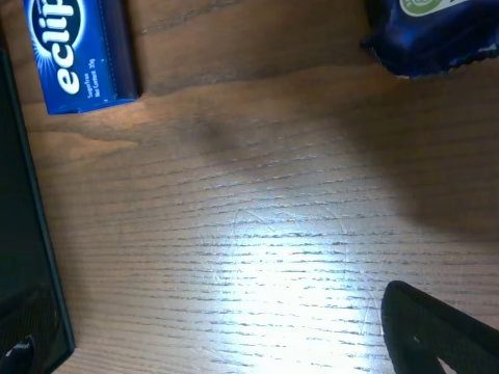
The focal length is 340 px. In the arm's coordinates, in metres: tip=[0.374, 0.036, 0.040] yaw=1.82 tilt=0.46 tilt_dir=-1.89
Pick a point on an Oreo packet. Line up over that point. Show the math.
Oreo packet: pixel (435, 35)
Spot straight below the gripper: (261, 246)
Gap right in the image ≈ 0.051 m
Gap up in the image ≈ 0.076 m
Image right, in the arm's axes = (cos(yaw), sin(yaw)) = (cos(1.82), sin(1.82)) = (-0.247, 0.969)
Image up, in the arm's axes = (-sin(yaw), cos(yaw)) = (-0.969, -0.247)
Move = gap right * image right + gap up * image up = 0.051 * (-0.247, 0.969) + 0.076 * (-0.969, -0.247) = (-0.086, 0.031) m
New position = tip + move = (0.374, 0.036) + (-0.086, 0.031) = (0.288, 0.067) m
Length of the move = sqrt((-0.086)^2 + 0.031^2) = 0.091 m
Lined up before the move (within 0.02 m)? 0.091 >= 0.02, so no
